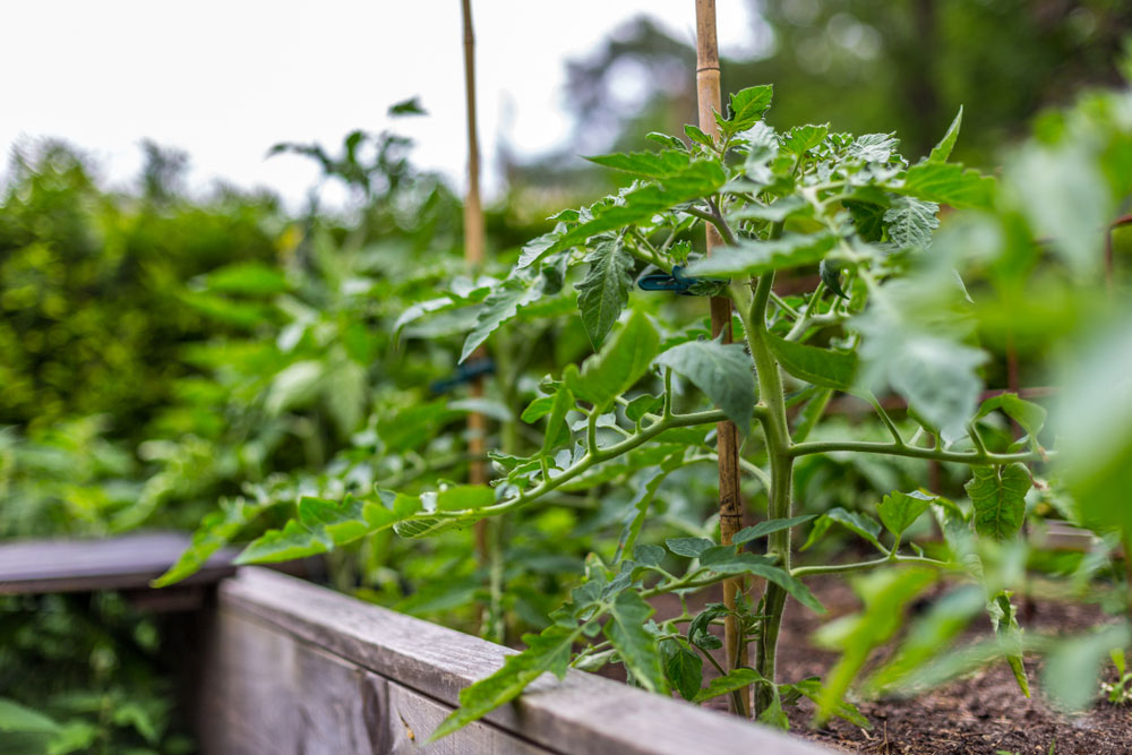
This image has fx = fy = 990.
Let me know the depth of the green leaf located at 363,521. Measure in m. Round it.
About 0.71 m from the camera.
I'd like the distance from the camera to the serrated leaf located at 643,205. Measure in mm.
That's 568 mm.
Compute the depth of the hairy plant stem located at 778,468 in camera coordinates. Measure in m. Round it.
Looks like 0.66 m.
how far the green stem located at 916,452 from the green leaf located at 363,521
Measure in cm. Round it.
My estimate is 38 cm.
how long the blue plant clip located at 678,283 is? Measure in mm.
Roughly 61 mm.
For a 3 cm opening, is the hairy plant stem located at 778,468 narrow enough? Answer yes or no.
Yes
